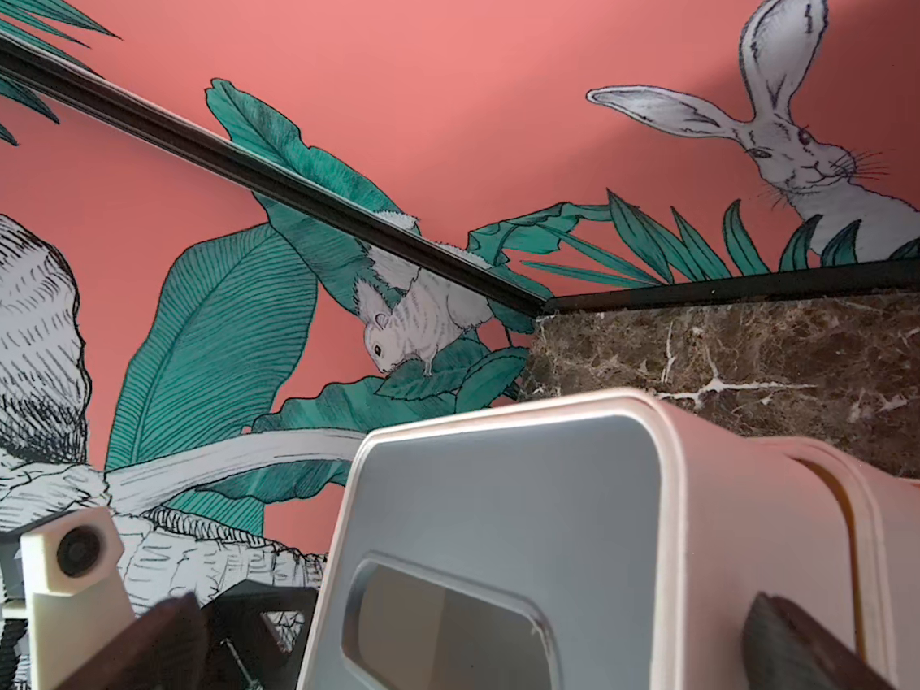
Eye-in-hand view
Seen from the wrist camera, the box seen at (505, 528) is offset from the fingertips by 0.9 centimeters to the right.
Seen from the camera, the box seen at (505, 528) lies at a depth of 13.6 centimeters.
